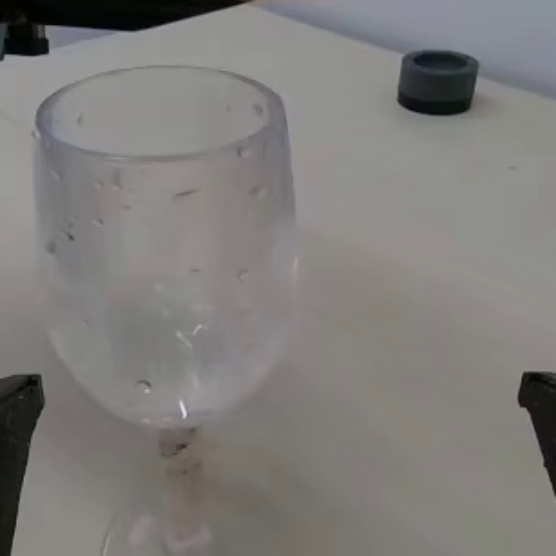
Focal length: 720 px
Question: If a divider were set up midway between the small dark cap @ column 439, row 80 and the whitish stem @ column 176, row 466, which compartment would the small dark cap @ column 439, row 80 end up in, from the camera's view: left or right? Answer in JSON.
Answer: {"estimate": "right"}

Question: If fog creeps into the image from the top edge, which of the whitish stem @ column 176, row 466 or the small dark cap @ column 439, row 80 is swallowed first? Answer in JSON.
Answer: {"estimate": "the small dark cap"}

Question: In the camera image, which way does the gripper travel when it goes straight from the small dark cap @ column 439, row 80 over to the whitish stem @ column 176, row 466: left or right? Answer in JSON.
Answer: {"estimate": "left"}

